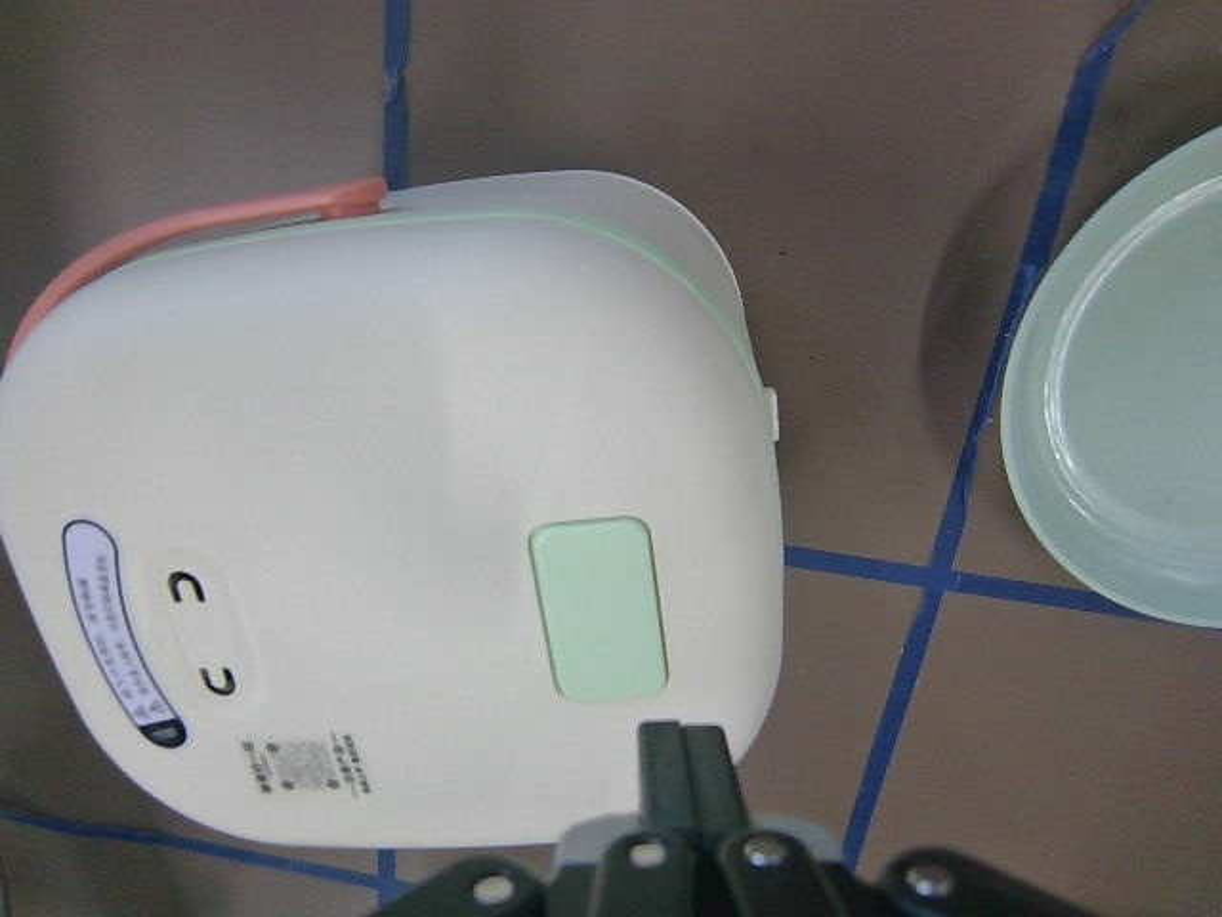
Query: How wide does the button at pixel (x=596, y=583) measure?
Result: 2.5 cm.
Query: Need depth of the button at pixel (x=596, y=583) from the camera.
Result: 18.7 cm.
